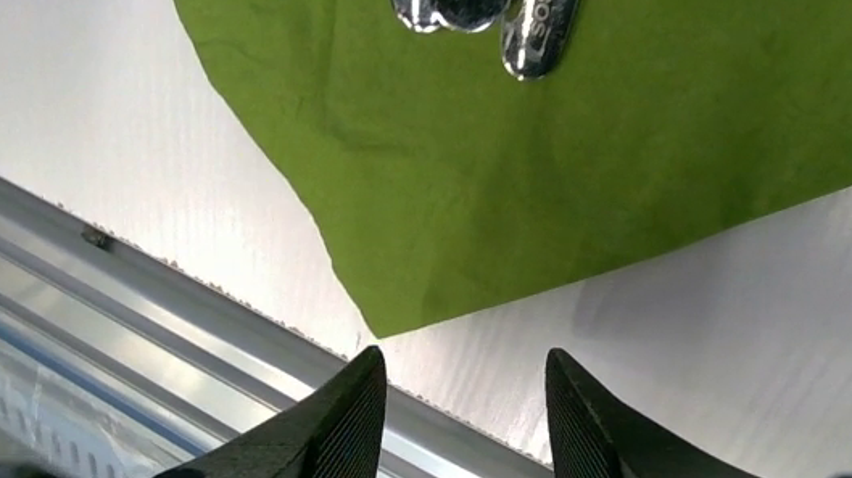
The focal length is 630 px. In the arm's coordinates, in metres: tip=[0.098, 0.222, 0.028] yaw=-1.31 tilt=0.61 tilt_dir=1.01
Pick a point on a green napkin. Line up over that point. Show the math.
Green napkin: at (770, 55)
Going straight down, the gripper lands at: (492, 330)
Gap right in the picture ≈ 0.054 m
Gap up in the picture ≈ 0.069 m
Picture right, in the arm's axes = (cos(yaw), sin(yaw)) = (cos(-1.31), sin(-1.31)) = (0.258, -0.966)
Picture up, in the arm's axes = (-sin(yaw), cos(yaw)) = (0.966, 0.258)
Move = gap right * picture right + gap up * picture up = 0.054 * (0.258, -0.966) + 0.069 * (0.966, 0.258) = (0.081, -0.034) m
Goal = tip + move = (0.098, 0.222) + (0.081, -0.034) = (0.179, 0.188) m
Distance to move = sqrt(0.081^2 + (-0.034)^2) = 0.088 m
Lined up to begin with (within 0.02 m)? 0.088 >= 0.02, so no
